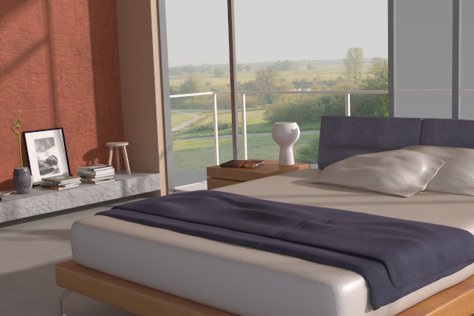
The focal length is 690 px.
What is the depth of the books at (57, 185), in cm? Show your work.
Opposite edges: (39, 185), (80, 183)
Actual size ≈ 40.0 cm
Size in the image = √((80 − 39)² + (185 − 183)²) = 41 px
Depth = focal length × actual size / size in the image = 690 × 40.0 / 41 = 673.2 cm
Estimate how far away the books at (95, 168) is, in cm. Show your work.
Opposite edges: (77, 168), (114, 169)
Actual size ≈ 38.1 cm
Size in the image = √((114 − 77)² + (169 − 168)²) = 37 px
Depth = focal length × actual size / size in the image = 690 × 38.1 / 37 = 710.5 cm
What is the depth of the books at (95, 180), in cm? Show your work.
Opposite edges: (80, 181), (114, 180)
Actual size ≈ 35.1 cm
Size in the image = √((114 − 80)² + (181 − 180)²) = 34 px
Depth = focal length × actual size / size in the image = 690 × 35.1 / 34 = 712.3 cm
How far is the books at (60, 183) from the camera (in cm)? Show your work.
Opposite edges: (40, 183), (80, 182)
Actual size ≈ 39.7 cm
Size in the image = √((80 − 40)² + (183 − 182)²) = 40 px
Depth = focal length × actual size / size in the image = 690 × 39.7 / 40 = 684.8 cm
